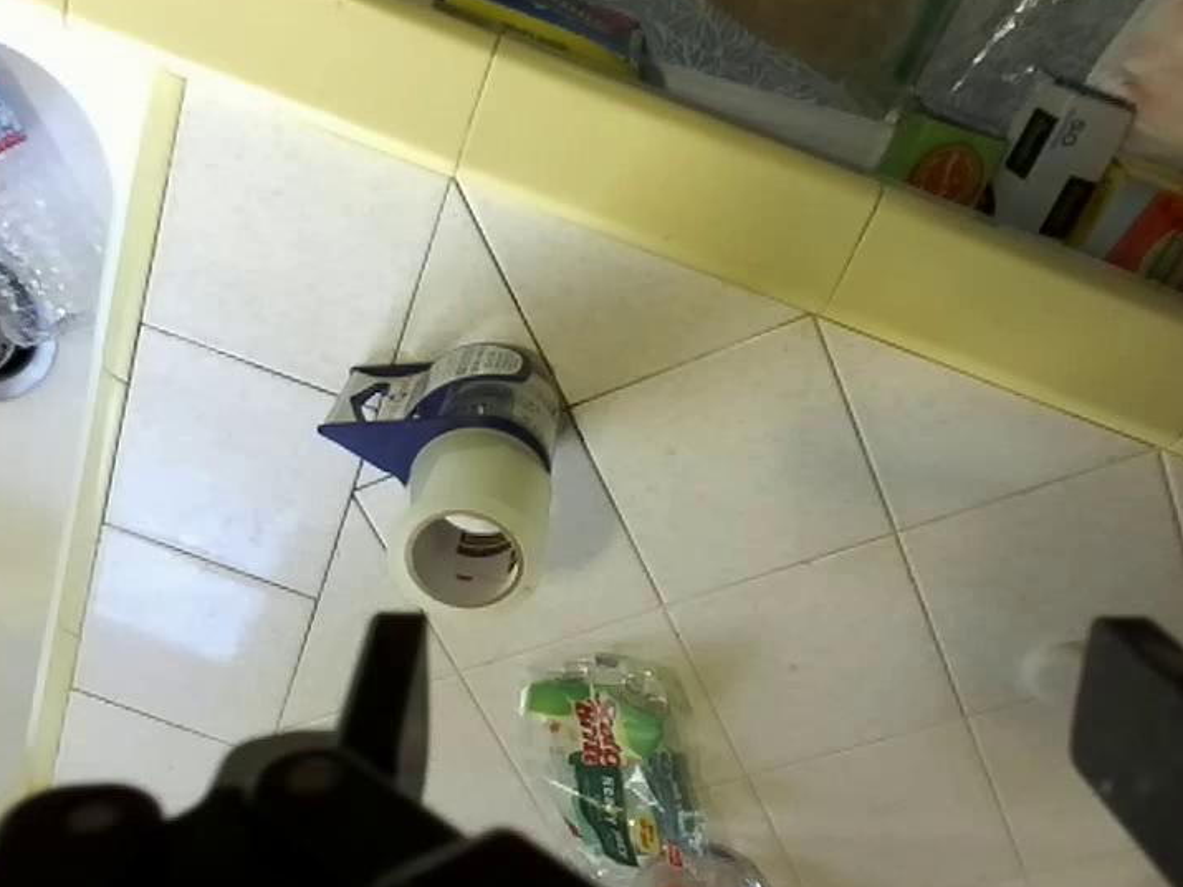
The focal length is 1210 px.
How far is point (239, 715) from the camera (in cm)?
63.6
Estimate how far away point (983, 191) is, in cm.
58.6
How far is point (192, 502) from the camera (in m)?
0.570
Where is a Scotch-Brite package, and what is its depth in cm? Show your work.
Position in the image: (601, 705)
Opposite edges: (543, 782), (677, 749)
Size in the image = √((677 − 543)² + (782 − 749)²) = 138 px
Physical size ≈ 6.9 cm
Depth = focal length × physical size ÷ size in the image = 1210 × 6.9 ÷ 138 = 60.5 cm
